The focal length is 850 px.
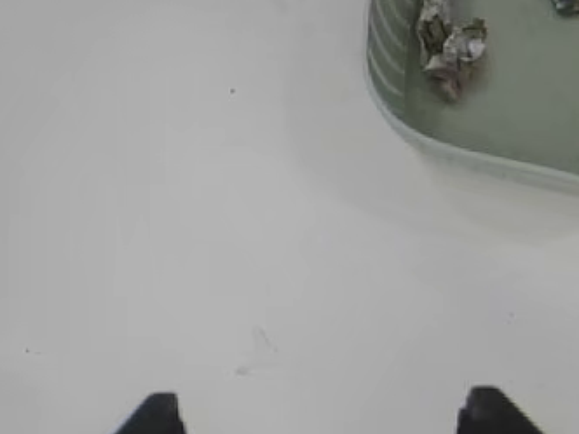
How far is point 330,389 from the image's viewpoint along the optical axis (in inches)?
15.30

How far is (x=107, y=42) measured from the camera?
1.387 feet

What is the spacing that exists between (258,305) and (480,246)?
10.6cm

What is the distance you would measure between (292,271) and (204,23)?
0.417 feet

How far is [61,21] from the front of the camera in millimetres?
427

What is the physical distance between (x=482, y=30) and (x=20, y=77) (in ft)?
0.730

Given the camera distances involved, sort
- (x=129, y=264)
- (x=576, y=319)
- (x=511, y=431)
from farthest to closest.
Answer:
(x=129, y=264)
(x=576, y=319)
(x=511, y=431)

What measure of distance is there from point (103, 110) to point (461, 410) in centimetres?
22.0

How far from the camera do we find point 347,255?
0.394m

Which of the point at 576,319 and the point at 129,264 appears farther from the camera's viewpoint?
the point at 129,264

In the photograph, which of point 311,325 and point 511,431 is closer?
point 511,431

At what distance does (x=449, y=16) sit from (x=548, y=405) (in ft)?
0.584

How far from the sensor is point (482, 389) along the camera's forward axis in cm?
36.9

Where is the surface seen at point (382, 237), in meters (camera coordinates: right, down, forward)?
(0.043, 0.010, 0.393)

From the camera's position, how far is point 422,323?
0.386 meters

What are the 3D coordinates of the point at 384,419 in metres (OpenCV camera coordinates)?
(0.043, 0.092, 0.384)

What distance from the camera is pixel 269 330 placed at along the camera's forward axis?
39.6cm

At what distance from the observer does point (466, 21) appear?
0.392 meters

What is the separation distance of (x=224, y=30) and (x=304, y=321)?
145 mm

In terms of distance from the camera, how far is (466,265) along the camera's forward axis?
1.267 feet

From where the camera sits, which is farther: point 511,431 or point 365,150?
point 365,150

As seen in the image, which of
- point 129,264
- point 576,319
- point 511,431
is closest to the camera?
point 511,431

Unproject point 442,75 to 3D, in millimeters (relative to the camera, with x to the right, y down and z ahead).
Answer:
(68, -63, 378)
